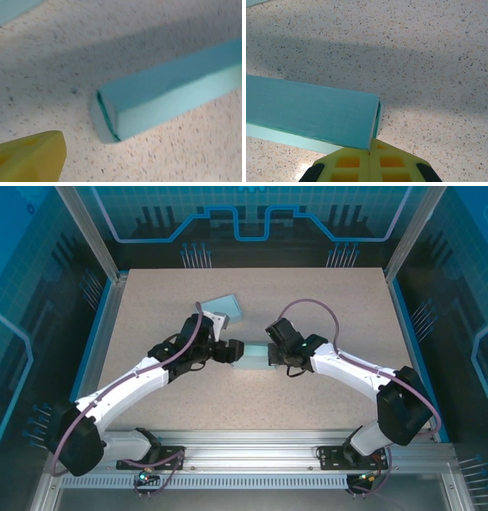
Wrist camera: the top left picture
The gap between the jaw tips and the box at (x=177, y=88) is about 2.9in.
